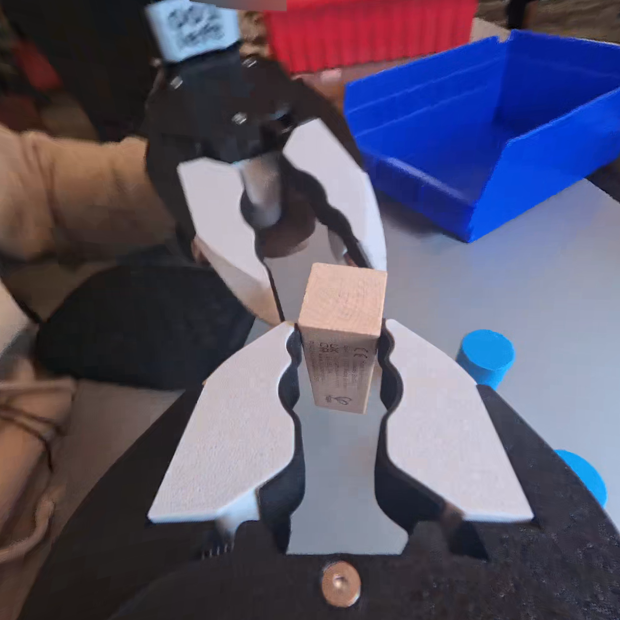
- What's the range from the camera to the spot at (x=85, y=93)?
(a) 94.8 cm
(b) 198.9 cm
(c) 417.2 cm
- (a) 94.8 cm
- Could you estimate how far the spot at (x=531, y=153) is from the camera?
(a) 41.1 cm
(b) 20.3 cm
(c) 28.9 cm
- (c) 28.9 cm
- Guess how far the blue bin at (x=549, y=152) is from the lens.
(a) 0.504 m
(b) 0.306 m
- (b) 0.306 m
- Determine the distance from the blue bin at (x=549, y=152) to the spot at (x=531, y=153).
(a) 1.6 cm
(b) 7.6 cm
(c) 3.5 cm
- (c) 3.5 cm
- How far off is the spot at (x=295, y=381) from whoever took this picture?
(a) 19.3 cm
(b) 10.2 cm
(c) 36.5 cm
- (b) 10.2 cm
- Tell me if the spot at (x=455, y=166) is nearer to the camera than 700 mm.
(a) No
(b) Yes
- (b) Yes
